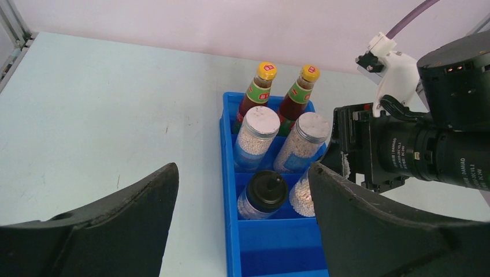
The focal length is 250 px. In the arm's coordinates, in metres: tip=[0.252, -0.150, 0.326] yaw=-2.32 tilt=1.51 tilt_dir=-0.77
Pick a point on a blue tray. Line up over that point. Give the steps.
Blue tray: at (274, 248)
Going straight down, the gripper lands at: (197, 262)
Gap right in the image ~ 0.130 m
Gap up in the image ~ 0.026 m
Image right, in the arm's axes = (cos(yaw), sin(yaw)) = (cos(-2.32), sin(-2.32)) = (-0.681, -0.732)
Image up, in the arm's axes = (-sin(yaw), cos(yaw)) = (0.732, -0.681)
Move = gap right * image right + gap up * image up = 0.130 * (-0.681, -0.732) + 0.026 * (0.732, -0.681) = (-0.069, -0.113) m
New position = tip + move = (0.252, -0.150) + (-0.069, -0.113) = (0.183, -0.263) m
Distance to move = sqrt((-0.069)**2 + (-0.113)**2) = 0.132 m
Lined up already (within 0.02 m)? 0.132 >= 0.02, so no
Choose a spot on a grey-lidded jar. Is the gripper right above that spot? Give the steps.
Grey-lidded jar: at (310, 132)
Going straight down, the gripper lands at: (197, 262)
Gap right in the image ~ 0.149 m
Gap up in the image ~ 0.171 m
Image right, in the arm's axes = (cos(yaw), sin(yaw)) = (cos(-2.32), sin(-2.32)) = (-0.681, -0.732)
Image up, in the arm's axes = (-sin(yaw), cos(yaw)) = (0.732, -0.681)
Move = gap right * image right + gap up * image up = 0.149 * (-0.681, -0.732) + 0.171 * (0.732, -0.681) = (0.024, -0.226) m
New position = tip + move = (0.252, -0.150) + (0.024, -0.226) = (0.276, -0.376) m
Distance to move = sqrt(0.024**2 + (-0.226)**2) = 0.227 m
Lined up (within 0.02 m)? 0.227 >= 0.02, so no
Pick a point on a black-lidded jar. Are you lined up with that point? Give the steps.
Black-lidded jar: at (262, 197)
Going straight down, the gripper lands at: (197, 262)
Gap right in the image ~ 0.076 m
Gap up in the image ~ 0.071 m
Image right, in the arm's axes = (cos(yaw), sin(yaw)) = (cos(-2.32), sin(-2.32)) = (-0.681, -0.732)
Image up, in the arm's axes = (-sin(yaw), cos(yaw)) = (0.732, -0.681)
Move = gap right * image right + gap up * image up = 0.076 * (-0.681, -0.732) + 0.071 * (0.732, -0.681) = (0.000, -0.104) m
New position = tip + move = (0.252, -0.150) + (0.000, -0.104) = (0.252, -0.254) m
Distance to move = sqrt(0.000**2 + (-0.104)**2) = 0.104 m
Lined up (within 0.02 m)? 0.104 >= 0.02, so no
